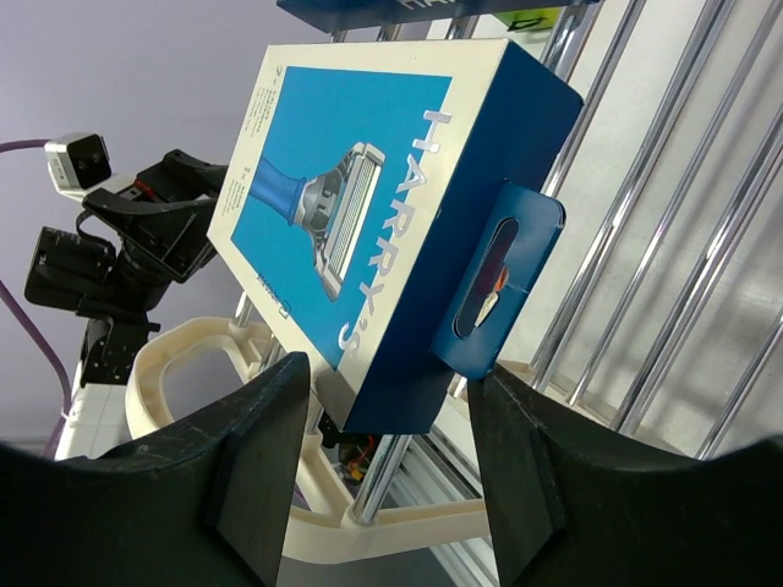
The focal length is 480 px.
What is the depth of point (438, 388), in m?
0.146
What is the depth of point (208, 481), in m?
0.066
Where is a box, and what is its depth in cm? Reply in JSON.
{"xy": [379, 152], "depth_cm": 15.0}
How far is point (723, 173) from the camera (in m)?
0.422
